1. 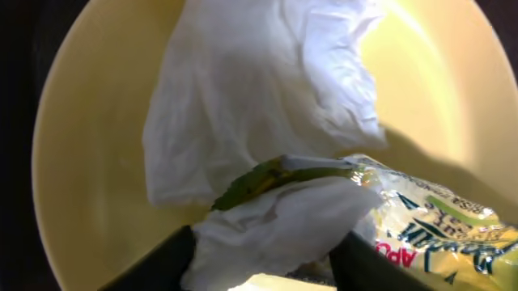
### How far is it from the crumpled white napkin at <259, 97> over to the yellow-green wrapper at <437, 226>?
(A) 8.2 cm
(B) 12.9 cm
(A) 8.2 cm

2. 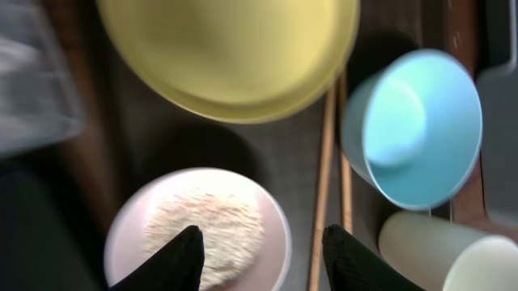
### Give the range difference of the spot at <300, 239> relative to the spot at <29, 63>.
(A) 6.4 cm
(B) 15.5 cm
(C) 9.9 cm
(A) 6.4 cm

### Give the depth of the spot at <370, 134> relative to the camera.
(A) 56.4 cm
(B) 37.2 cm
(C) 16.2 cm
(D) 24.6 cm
(D) 24.6 cm

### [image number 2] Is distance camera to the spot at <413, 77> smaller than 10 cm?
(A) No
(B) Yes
(A) No

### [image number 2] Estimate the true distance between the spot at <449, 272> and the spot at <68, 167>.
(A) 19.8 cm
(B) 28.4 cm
(B) 28.4 cm

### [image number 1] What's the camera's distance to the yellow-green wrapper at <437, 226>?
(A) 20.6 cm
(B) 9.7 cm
(B) 9.7 cm

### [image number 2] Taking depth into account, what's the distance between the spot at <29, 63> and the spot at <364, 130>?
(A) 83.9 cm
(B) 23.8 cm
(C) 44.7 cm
(B) 23.8 cm

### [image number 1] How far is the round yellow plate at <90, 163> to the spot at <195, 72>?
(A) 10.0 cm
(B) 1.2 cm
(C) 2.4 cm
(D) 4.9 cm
(D) 4.9 cm

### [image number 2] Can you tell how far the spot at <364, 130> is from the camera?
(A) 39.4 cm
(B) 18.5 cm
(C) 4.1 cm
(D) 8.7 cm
(B) 18.5 cm

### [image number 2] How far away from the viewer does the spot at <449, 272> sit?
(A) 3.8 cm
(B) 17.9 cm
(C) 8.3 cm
(B) 17.9 cm

